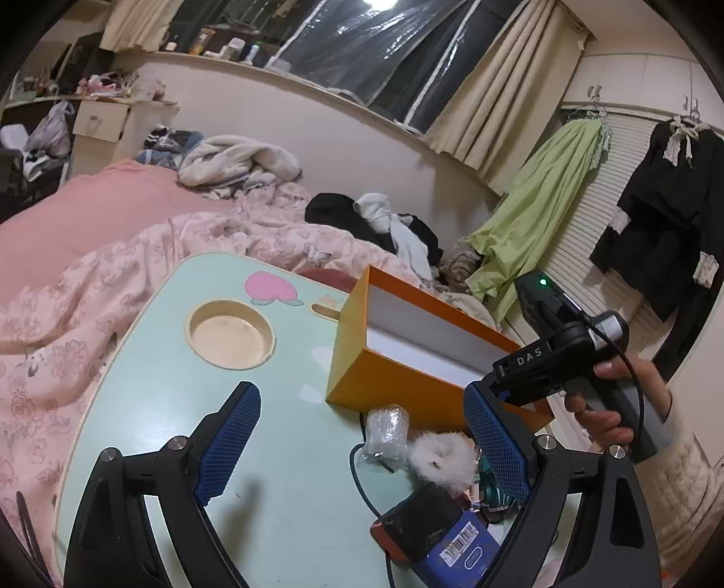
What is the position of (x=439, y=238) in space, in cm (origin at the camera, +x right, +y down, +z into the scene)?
(43.2, -39.1, 148.8)

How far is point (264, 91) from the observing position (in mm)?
973

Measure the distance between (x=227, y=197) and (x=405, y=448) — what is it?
1098mm

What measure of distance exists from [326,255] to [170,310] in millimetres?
427

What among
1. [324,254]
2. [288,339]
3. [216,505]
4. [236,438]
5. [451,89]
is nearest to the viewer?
[236,438]

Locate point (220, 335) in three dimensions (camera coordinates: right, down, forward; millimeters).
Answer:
(-122, 24, 217)

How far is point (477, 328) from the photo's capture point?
0.335 m

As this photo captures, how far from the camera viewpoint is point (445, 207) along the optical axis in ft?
4.582

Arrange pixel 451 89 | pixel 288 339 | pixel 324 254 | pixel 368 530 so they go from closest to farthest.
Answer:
pixel 368 530 < pixel 288 339 < pixel 324 254 < pixel 451 89

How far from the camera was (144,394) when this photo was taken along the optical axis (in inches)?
5.36

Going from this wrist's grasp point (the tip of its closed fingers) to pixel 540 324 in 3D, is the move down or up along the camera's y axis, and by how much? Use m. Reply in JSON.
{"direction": "up", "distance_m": 0.022}

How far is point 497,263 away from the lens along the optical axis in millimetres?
1076

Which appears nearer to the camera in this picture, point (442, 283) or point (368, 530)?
point (368, 530)

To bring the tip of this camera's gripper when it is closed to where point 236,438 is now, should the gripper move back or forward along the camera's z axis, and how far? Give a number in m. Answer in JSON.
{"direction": "back", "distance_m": 0.046}

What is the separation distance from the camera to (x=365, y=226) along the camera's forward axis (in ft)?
3.557

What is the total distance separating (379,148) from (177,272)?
1.253 meters

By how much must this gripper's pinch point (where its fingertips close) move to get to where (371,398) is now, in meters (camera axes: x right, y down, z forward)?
(0.007, 0.035, 0.075)

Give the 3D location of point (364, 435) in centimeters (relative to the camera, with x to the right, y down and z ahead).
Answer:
(0.2, 10.0, 20.2)

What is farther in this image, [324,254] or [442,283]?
[442,283]

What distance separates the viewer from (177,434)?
13.2 centimetres

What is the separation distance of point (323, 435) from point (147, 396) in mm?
129

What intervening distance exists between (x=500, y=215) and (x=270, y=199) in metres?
0.968

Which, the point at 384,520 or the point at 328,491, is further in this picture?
the point at 328,491

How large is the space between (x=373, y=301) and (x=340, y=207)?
0.870 metres

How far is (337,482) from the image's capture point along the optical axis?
16.1cm

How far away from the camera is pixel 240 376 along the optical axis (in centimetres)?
19.1

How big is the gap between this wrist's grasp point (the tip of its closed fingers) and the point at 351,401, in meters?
0.088
